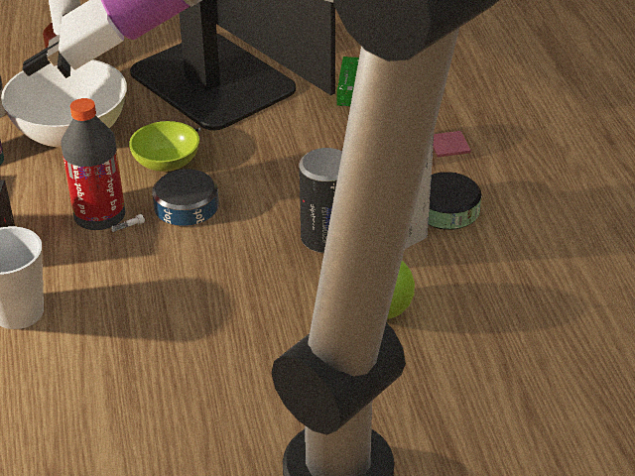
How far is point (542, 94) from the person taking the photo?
5.968 feet

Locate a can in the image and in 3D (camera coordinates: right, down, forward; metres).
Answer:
(186, 197), at (-0.169, -0.052, 1.582)

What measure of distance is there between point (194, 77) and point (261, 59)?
127mm

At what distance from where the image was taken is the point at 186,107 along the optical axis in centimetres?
178.3

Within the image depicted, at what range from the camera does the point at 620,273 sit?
1517 millimetres

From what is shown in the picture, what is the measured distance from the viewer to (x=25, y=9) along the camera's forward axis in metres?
2.023

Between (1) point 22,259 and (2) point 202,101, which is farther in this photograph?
(2) point 202,101

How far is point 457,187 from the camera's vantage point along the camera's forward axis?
159.3cm

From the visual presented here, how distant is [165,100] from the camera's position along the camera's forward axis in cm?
181.0

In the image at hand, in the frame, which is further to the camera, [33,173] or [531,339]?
[33,173]

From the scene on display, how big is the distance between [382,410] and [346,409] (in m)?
0.236

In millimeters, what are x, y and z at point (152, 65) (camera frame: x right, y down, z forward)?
(-250, -261, 1870)

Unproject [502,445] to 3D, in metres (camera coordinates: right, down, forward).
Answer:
(0.196, 0.221, 1.309)

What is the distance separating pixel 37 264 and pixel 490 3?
0.732 m

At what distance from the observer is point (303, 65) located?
5.381 feet

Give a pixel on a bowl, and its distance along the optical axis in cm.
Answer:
[165, 145], 171.9 cm

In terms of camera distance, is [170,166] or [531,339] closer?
[531,339]

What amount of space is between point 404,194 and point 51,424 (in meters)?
0.571

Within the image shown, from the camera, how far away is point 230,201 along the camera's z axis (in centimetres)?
163.1
